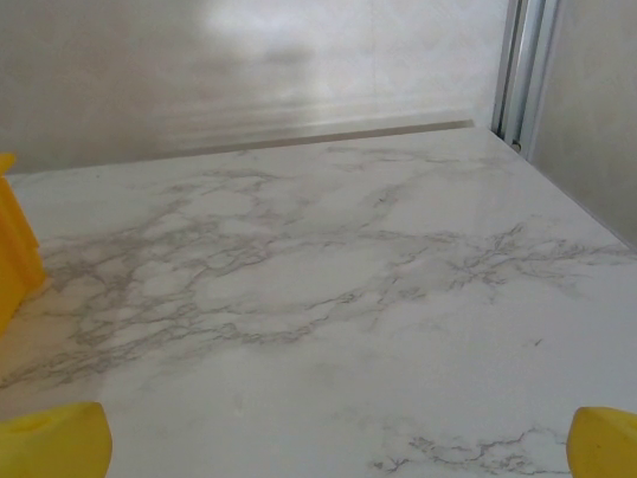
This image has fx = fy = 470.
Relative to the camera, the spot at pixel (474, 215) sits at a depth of 34.4 centimetres.
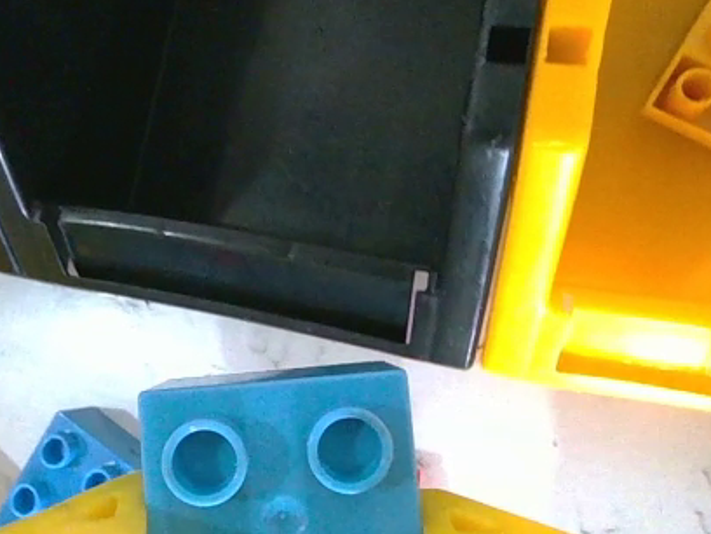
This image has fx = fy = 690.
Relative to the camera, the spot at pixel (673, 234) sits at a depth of 18.5 centimetres.
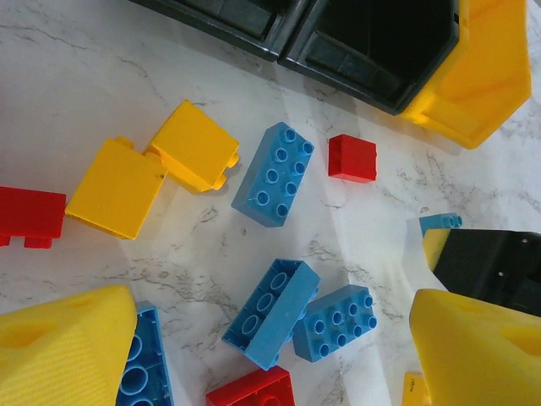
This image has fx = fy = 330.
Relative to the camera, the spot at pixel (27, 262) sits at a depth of 15.6 centimetres.
